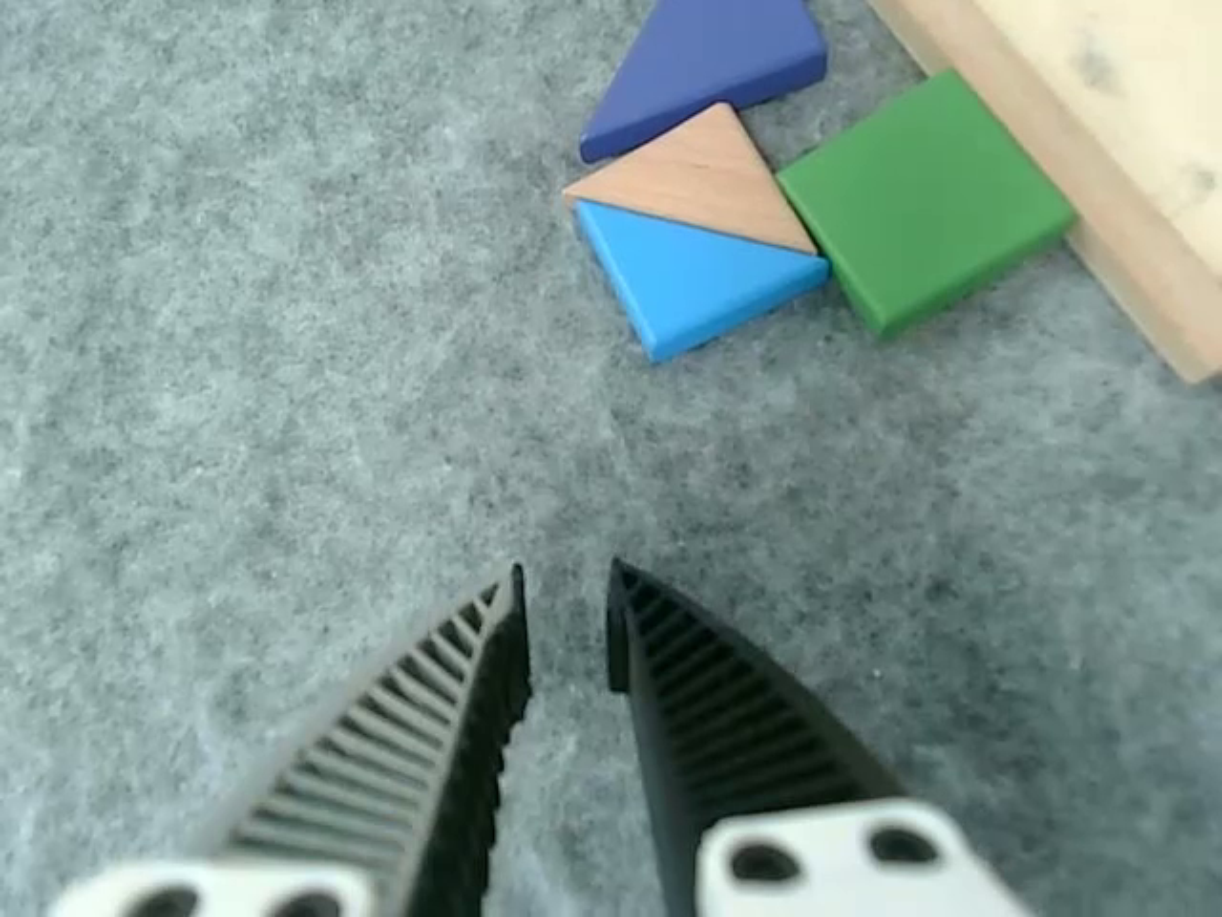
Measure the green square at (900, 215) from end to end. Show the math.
Physical span ≈ 3.6 cm
Edge pixels: (830, 260), (1016, 143)
Apparent span = √((1016 − 830)² + (260 − 143)²) = 220 px
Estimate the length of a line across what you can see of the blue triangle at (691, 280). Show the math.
Physical span ≈ 2.2 cm
Edge pixels: (674, 355), (704, 230)
Apparent span = √((704 − 674)² + (355 − 230)²) = 129 px
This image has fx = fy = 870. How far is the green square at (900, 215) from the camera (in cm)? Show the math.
Depth = focal length × physical span / apparent span = 870 × 3.6 / 220 = 14.2 cm
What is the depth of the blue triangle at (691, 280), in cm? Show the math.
Depth = focal length × physical span / apparent span = 870 × 2.2 / 129 = 14.8 cm
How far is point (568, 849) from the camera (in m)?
0.139
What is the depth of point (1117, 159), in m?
0.146
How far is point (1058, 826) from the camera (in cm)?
13.4
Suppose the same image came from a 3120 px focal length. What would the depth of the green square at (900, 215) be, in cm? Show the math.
Depth = focal length × physical span / apparent span = 3120 × 3.6 / 220 = 51.1 cm
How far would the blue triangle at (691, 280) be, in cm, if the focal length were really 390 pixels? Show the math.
Depth = focal length × physical span / apparent span = 390 × 2.2 / 129 = 6.7 cm
